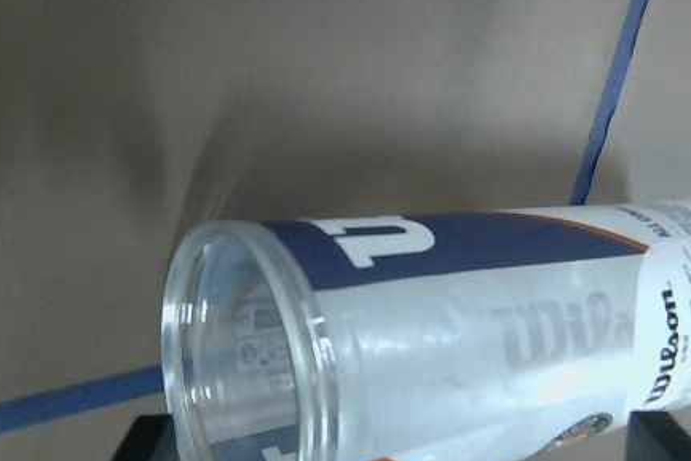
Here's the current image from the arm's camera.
what move, relative to the hand itself, reaches the can located at (x=356, y=364)
Measure in m.

The can located at (x=356, y=364) is 0.009 m to the left, 0.014 m up and 0.002 m back.

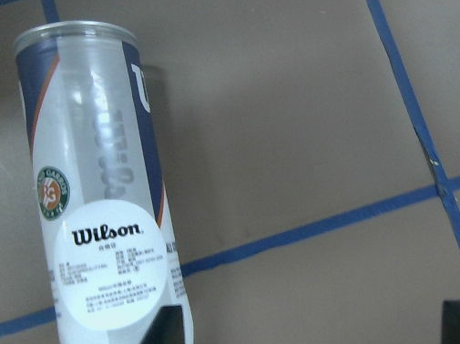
what move, relative to the hand itself, reaches the can located at (x=124, y=314)
Measure in m.

The can located at (x=124, y=314) is 0.094 m to the left, 0.030 m down and 0.060 m forward.

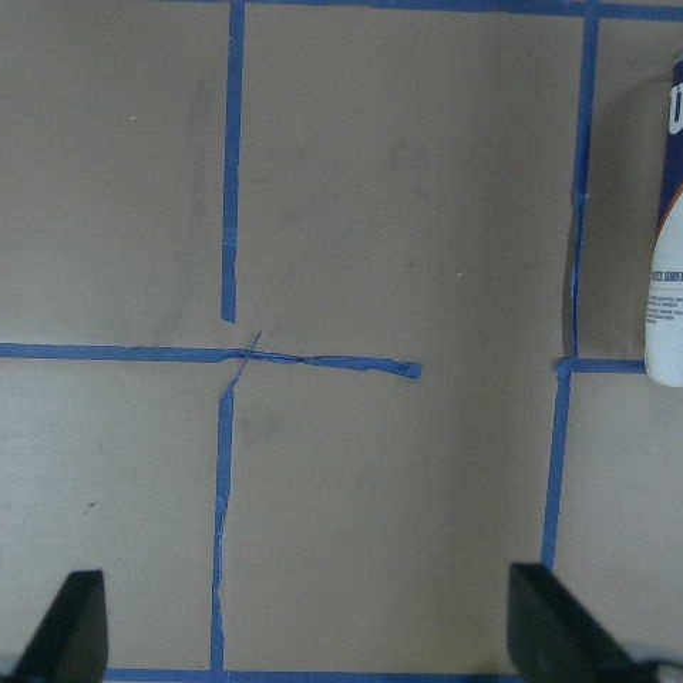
what move, relative to the hand itself, reaches the can located at (x=675, y=313)
Measure in m.

The can located at (x=675, y=313) is 0.248 m to the right, 0.050 m up and 0.259 m forward.

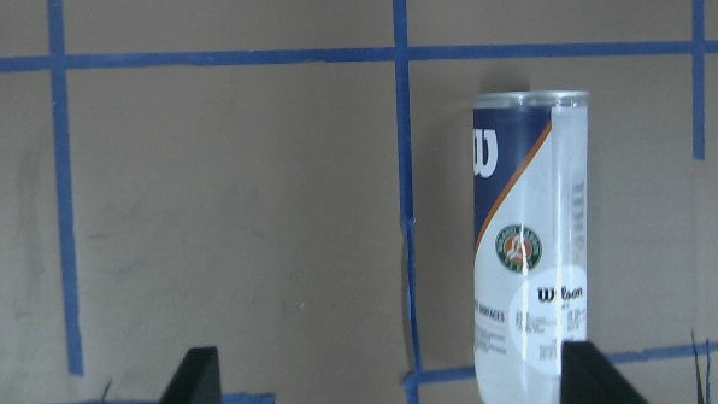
what move, relative to the hand itself, reaches the can located at (x=530, y=135)
Measure in m.

The can located at (x=530, y=135) is 0.101 m to the right, 0.050 m up and 0.194 m forward.

